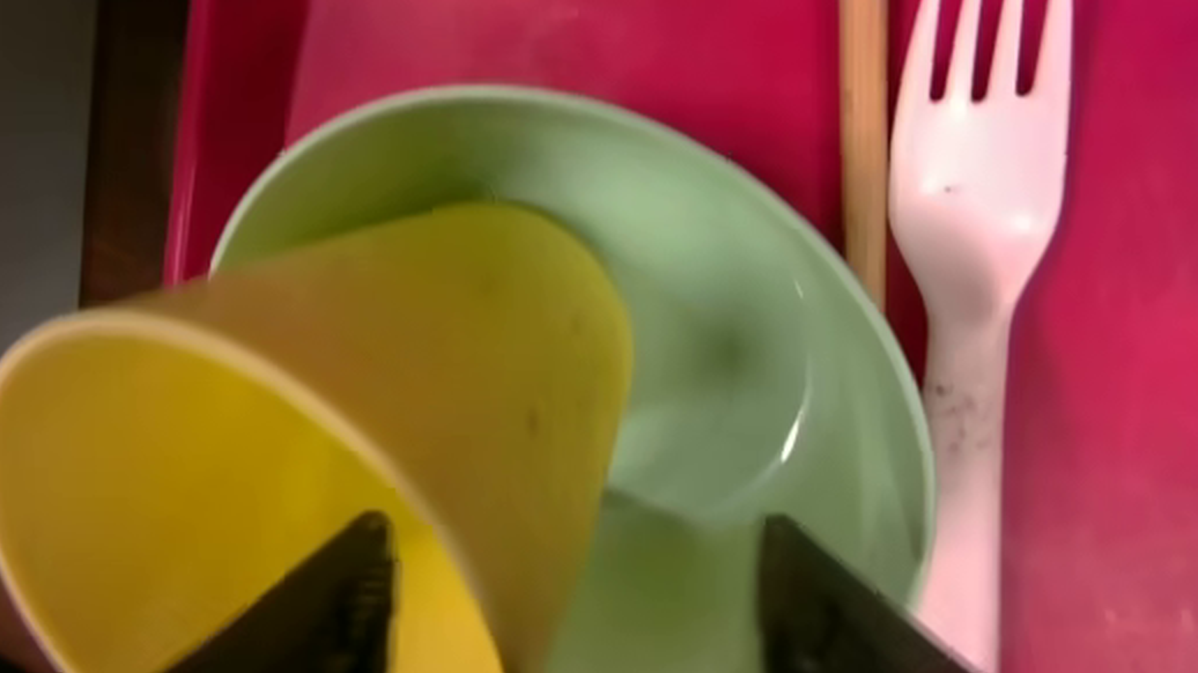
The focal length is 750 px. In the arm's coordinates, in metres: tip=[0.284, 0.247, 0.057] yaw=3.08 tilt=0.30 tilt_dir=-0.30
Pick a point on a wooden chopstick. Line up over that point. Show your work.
Wooden chopstick: pixel (861, 47)
Where the gripper would land: (571, 548)
Error right in the image ~ 0.030 m
Error up in the image ~ 0.058 m
Image right, in the arm's axes = (cos(yaw), sin(yaw)) = (cos(3.08), sin(3.08)) = (-0.998, 0.062)
Image up, in the arm's axes = (-sin(yaw), cos(yaw)) = (-0.062, -0.998)
Move = error right * image right + error up * image up = 0.030 * (-0.998, 0.062) + 0.058 * (-0.062, -0.998) = (-0.034, -0.056) m
Goal = tip + move = (0.284, 0.247) + (-0.034, -0.056) = (0.250, 0.191) m
Length of the move = sqrt((-0.034)**2 + (-0.056)**2) = 0.066 m
Lined up to begin with (within 0.02 m)? 0.066 >= 0.02, so no
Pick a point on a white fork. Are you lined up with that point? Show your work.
White fork: pixel (977, 135)
Where the gripper would land: (571, 548)
Error right in the image ~ 0.049 m
Error up in the image ~ 0.045 m
Image right, in the arm's axes = (cos(yaw), sin(yaw)) = (cos(3.08), sin(3.08)) = (-0.998, 0.062)
Image up, in the arm's axes = (-sin(yaw), cos(yaw)) = (-0.062, -0.998)
Move = error right * image right + error up * image up = 0.049 * (-0.998, 0.062) + 0.045 * (-0.062, -0.998) = (-0.052, -0.042) m
Goal = tip + move = (0.284, 0.247) + (-0.052, -0.042) = (0.232, 0.205) m
Length of the move = sqrt((-0.052)**2 + (-0.042)**2) = 0.067 m
Lined up (within 0.02 m)? 0.067 >= 0.02, so no
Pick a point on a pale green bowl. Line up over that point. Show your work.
Pale green bowl: pixel (741, 322)
Where the gripper would land: (571, 548)
Error right in the image ~ 0.016 m
Error up in the image ~ 0.007 m
Image right, in the arm's axes = (cos(yaw), sin(yaw)) = (cos(3.08), sin(3.08)) = (-0.998, 0.062)
Image up, in the arm's axes = (-sin(yaw), cos(yaw)) = (-0.062, -0.998)
Move = error right * image right + error up * image up = 0.016 * (-0.998, 0.062) + 0.007 * (-0.062, -0.998) = (-0.016, -0.006) m
Goal = tip + move = (0.284, 0.247) + (-0.016, -0.006) = (0.268, 0.241) m
Length of the move = sqrt((-0.016)**2 + (-0.006)**2) = 0.017 m
Lined up to begin with (within 0.02 m)? 0.017 < 0.02, so yes
